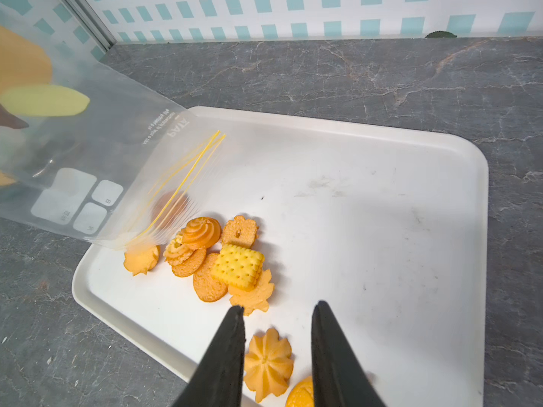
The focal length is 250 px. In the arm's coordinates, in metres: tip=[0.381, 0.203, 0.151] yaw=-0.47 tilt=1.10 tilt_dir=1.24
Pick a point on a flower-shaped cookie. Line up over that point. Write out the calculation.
Flower-shaped cookie: at (267, 363)
Where the gripper would land: (320, 353)
Offset right in the picture ≈ -0.040 m
Offset up in the picture ≈ -0.006 m
Picture right, in the arm's axes = (cos(yaw), sin(yaw)) = (cos(-0.47), sin(-0.47)) = (0.892, -0.453)
Picture up, in the arm's axes = (-sin(yaw), cos(yaw)) = (0.453, 0.892)
Move = offset right * picture right + offset up * picture up = -0.040 * (0.892, -0.453) + (-0.006) * (0.453, 0.892) = (-0.038, 0.013) m
New position = tip + move = (0.381, 0.203) + (-0.038, 0.013) = (0.343, 0.216) m
Length of the move = sqrt((-0.038)^2 + 0.013^2) = 0.040 m
Lined up to begin with (within 0.02 m)? 0.040 >= 0.02, so no
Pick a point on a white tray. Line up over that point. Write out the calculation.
White tray: at (389, 215)
Where the gripper would land: (320, 353)
Offset right in the picture ≈ 0.076 m
Offset up in the picture ≈ 0.102 m
Picture right, in the arm's axes = (cos(yaw), sin(yaw)) = (cos(-0.47), sin(-0.47)) = (0.892, -0.453)
Picture up, in the arm's axes = (-sin(yaw), cos(yaw)) = (0.453, 0.892)
Move = offset right * picture right + offset up * picture up = 0.076 * (0.892, -0.453) + 0.102 * (0.453, 0.892) = (0.114, 0.057) m
New position = tip + move = (0.381, 0.203) + (0.114, 0.057) = (0.495, 0.260) m
Length of the move = sqrt(0.114^2 + 0.057^2) = 0.127 m
Lined up to begin with (within 0.02 m)? 0.127 >= 0.02, so no
